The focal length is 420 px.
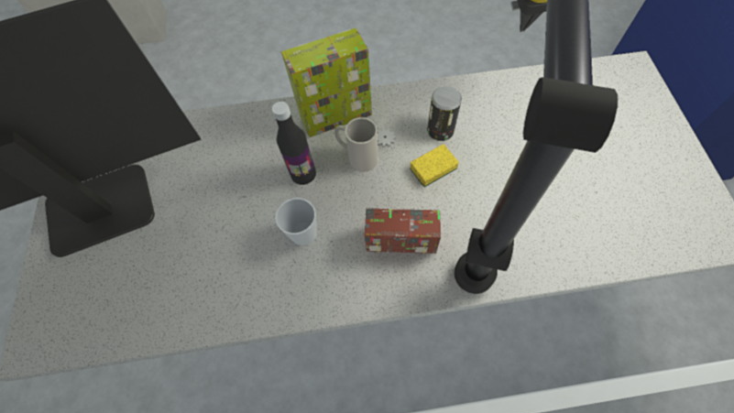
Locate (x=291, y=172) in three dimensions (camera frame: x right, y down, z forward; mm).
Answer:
(-164, -75, 924)

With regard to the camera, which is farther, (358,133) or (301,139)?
(358,133)

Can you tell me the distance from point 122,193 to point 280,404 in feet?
3.11

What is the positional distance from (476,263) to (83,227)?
836mm

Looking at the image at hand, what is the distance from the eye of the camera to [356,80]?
92.1 cm

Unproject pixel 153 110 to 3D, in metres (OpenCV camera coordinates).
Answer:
(-0.394, -0.178, 0.790)

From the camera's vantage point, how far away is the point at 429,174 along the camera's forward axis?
3.049 feet

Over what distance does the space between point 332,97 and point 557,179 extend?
54.3cm

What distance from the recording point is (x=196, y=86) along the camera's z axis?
2.20 meters

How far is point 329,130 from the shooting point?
1030mm

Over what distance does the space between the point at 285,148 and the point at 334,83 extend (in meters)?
0.19

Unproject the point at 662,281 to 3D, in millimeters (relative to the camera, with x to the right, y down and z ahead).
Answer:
(1188, 300, 1631)

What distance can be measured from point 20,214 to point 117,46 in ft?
5.62

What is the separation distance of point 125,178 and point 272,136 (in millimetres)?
344

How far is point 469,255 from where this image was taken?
2.294ft

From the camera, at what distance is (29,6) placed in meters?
2.10

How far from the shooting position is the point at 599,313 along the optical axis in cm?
158.7

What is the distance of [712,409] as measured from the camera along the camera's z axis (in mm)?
1419

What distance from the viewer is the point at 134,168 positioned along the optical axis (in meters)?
0.99
